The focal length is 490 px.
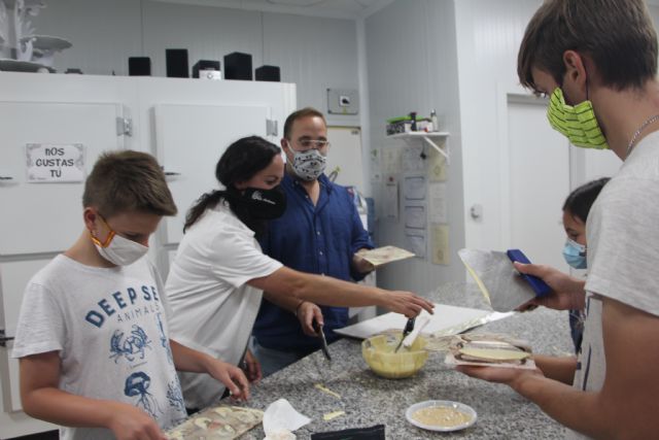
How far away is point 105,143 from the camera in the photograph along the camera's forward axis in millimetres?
2666

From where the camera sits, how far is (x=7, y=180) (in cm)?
250

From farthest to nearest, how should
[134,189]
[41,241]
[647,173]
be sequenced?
[41,241]
[134,189]
[647,173]

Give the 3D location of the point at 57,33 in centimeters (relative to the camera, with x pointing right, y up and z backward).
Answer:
(-184, 126, -329)

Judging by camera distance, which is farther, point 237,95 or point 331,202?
point 237,95

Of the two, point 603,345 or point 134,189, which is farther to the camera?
point 134,189

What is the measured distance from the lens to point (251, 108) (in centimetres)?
296

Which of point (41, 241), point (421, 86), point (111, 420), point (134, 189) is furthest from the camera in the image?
point (421, 86)

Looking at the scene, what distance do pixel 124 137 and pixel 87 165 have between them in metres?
0.25

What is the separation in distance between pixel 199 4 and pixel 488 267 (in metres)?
3.30

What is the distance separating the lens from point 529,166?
12.1ft

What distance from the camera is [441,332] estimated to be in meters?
1.72

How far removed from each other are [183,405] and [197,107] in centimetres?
194

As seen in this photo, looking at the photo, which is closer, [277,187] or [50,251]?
[277,187]

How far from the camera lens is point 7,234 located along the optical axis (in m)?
2.51

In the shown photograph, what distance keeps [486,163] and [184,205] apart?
204cm

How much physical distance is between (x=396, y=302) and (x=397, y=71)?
9.15 ft

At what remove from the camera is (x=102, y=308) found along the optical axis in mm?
1165

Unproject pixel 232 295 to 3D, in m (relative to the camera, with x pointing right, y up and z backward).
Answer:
(-0.30, -0.23, -1.52)

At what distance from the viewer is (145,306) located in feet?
4.23

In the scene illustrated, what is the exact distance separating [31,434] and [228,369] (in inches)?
77.9

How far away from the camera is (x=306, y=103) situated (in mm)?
4035

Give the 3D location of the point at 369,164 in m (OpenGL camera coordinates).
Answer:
(0.35, 0.49, -4.33)
